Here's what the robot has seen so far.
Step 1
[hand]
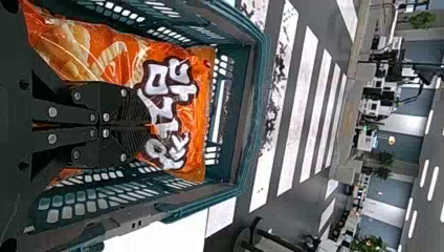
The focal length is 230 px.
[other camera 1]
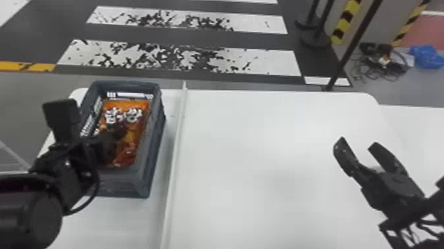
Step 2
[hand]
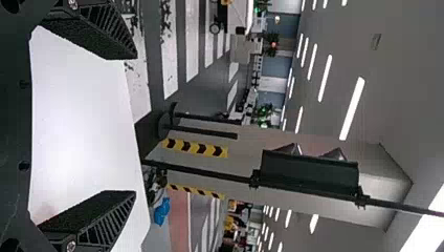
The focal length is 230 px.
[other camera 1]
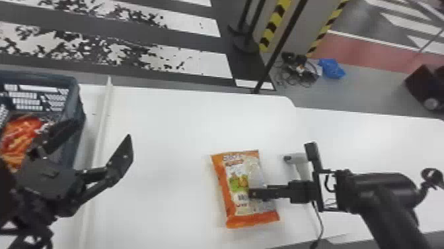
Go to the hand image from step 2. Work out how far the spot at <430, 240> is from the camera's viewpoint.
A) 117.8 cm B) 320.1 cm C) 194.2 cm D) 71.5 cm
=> C)
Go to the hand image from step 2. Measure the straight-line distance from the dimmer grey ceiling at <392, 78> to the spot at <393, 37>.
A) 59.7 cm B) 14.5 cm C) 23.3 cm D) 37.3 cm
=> A)
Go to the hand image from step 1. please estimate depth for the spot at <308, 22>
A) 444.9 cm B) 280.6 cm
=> B)
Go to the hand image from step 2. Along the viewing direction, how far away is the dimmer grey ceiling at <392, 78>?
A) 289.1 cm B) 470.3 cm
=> A)
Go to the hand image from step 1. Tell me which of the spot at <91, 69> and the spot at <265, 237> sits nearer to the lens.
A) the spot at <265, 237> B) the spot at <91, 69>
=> B)
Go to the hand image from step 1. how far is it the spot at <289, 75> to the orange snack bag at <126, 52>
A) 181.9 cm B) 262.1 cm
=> B)
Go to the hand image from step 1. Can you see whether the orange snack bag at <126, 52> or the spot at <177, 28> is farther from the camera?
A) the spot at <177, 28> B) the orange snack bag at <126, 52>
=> A)
